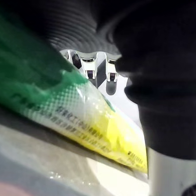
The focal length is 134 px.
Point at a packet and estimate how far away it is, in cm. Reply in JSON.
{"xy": [93, 121], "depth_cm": 8.8}
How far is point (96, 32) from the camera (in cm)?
7.0
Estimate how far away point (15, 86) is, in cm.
6.2
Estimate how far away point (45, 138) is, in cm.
8.4
